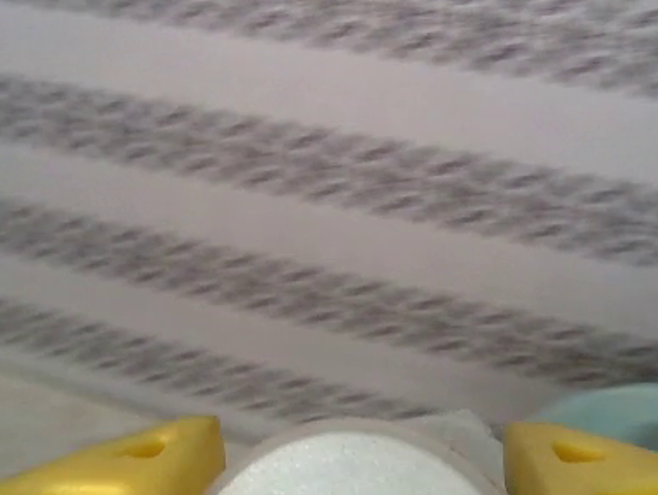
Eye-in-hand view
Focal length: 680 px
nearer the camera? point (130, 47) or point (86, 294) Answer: Point (130, 47), I think.
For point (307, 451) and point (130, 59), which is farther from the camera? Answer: Point (130, 59).
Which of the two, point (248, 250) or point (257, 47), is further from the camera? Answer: Point (248, 250) is further.
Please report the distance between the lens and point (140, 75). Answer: It's 56.8 cm away.
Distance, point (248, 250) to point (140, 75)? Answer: Roughly 18.2 cm in a straight line.
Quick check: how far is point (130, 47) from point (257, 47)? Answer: It comes to 11.5 cm.
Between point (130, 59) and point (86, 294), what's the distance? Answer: It's about 27.3 cm.
